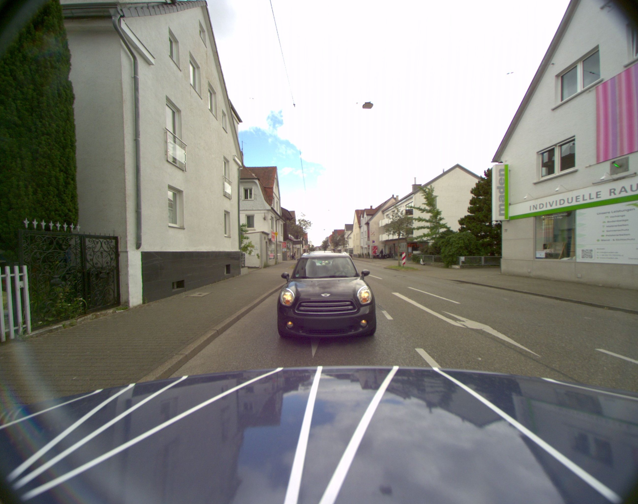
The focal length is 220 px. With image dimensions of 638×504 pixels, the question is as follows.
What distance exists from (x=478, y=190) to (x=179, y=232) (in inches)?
845

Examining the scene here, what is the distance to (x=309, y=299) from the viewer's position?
3694 mm

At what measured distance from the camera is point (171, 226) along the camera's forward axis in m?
8.21

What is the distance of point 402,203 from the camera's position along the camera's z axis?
35254 mm

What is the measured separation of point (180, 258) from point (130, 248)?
212cm

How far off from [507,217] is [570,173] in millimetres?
3123

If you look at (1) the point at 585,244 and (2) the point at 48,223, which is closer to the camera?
(2) the point at 48,223

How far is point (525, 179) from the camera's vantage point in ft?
37.9

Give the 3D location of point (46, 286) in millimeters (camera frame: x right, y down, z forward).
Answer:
(-5494, 697, 4558)

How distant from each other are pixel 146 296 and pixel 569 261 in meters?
16.6

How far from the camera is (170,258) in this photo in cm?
754

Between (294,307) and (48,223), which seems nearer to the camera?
(294,307)

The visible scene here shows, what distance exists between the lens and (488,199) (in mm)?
17308

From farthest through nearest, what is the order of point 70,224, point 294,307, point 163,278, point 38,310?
point 163,278, point 70,224, point 38,310, point 294,307

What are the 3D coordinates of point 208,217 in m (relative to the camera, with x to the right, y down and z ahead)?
(-5.03, -1.54, 10.28)

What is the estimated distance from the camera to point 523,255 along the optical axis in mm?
11647

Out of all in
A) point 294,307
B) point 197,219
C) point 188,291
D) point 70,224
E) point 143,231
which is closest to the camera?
point 294,307

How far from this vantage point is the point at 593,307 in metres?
6.25

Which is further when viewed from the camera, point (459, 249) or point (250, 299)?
point (459, 249)

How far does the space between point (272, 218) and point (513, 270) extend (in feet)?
70.0

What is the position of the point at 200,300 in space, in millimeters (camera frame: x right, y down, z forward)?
(-4034, 1651, 7660)

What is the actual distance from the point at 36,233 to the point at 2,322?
5.06 ft

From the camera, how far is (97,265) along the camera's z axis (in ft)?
18.6
